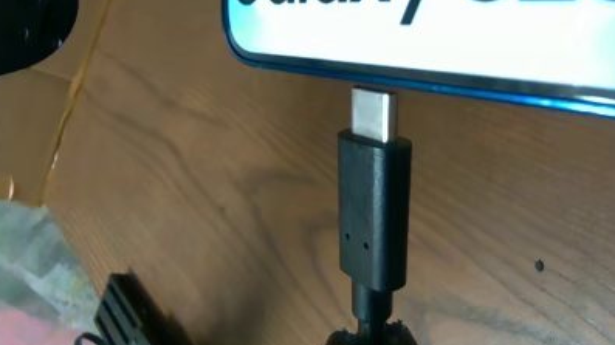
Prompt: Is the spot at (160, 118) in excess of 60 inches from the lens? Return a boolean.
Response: False

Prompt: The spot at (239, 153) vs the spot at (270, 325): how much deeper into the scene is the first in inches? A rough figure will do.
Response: 3

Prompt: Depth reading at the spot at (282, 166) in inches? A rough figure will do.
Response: 16

